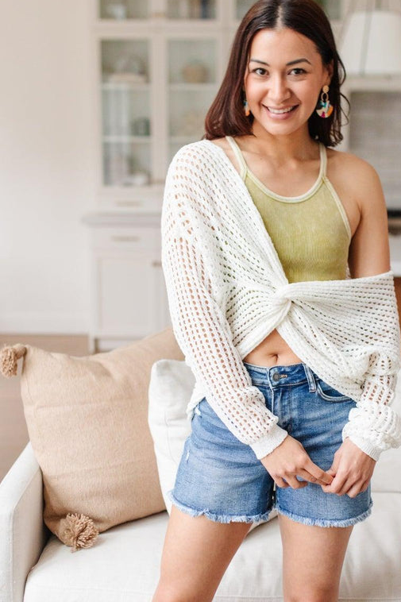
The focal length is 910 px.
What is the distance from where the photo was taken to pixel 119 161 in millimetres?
6094

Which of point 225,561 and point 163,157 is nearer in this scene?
point 225,561

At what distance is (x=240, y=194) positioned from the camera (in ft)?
4.78

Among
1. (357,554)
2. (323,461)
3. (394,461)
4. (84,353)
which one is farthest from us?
(84,353)

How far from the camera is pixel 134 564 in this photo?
70.8 inches

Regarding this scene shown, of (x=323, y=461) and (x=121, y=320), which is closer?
(x=323, y=461)

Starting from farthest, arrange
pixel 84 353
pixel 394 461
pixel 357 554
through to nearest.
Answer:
pixel 84 353 → pixel 394 461 → pixel 357 554

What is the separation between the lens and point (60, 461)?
6.43 ft

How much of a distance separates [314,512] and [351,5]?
4660 millimetres

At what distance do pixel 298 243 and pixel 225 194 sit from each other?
14 centimetres

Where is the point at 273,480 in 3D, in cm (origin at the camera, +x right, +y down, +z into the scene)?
(12, 31, 152)

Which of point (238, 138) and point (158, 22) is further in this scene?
point (158, 22)

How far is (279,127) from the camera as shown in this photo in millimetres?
1484

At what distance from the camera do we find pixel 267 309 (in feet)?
4.70

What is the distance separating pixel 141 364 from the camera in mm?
2109

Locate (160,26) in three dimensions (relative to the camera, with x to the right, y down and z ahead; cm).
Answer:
(-25, -174, 593)

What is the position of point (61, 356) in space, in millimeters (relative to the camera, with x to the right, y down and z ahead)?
(-315, 126, 2065)

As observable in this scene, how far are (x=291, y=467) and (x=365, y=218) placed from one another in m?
0.45

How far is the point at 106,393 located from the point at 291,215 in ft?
2.41

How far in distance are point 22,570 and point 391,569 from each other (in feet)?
2.40

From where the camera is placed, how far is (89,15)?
19.4 ft

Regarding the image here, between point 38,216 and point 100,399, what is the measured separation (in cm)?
458

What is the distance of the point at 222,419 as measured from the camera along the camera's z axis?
143cm
